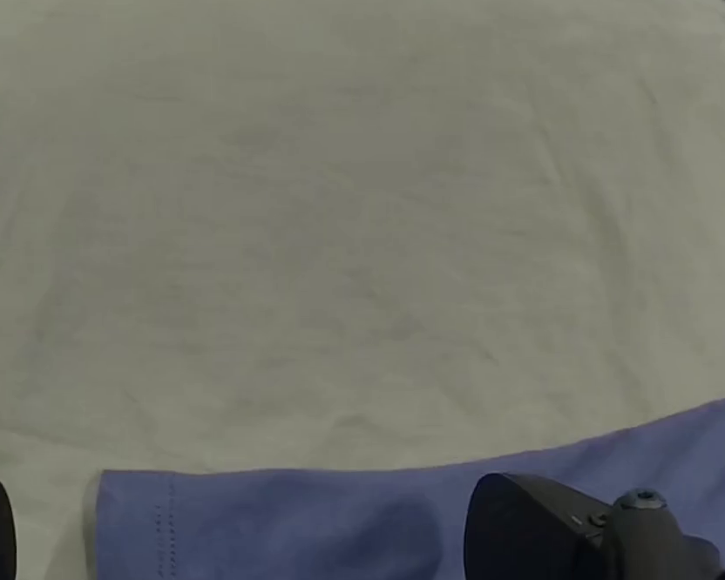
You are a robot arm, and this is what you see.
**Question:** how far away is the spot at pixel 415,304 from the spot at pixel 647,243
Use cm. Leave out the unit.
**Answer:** 13.0

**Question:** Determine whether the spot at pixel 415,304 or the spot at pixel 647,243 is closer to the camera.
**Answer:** spot at pixel 415,304

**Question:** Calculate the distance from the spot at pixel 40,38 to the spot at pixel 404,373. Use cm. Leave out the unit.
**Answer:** 21.2

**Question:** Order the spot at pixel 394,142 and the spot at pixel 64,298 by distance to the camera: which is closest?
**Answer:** spot at pixel 64,298

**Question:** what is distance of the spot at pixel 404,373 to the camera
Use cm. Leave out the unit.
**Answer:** 14.8

